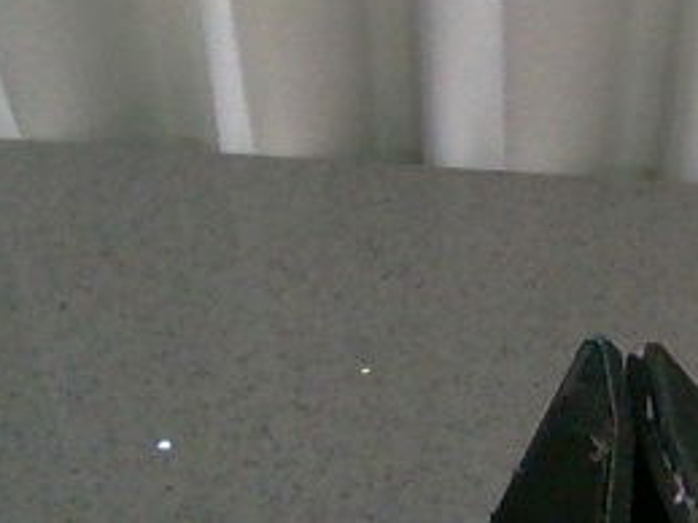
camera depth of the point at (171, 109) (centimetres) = 73.0
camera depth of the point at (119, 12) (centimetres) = 68.3
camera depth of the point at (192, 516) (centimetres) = 47.5
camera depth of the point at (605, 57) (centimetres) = 61.6
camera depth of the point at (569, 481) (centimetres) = 7.9
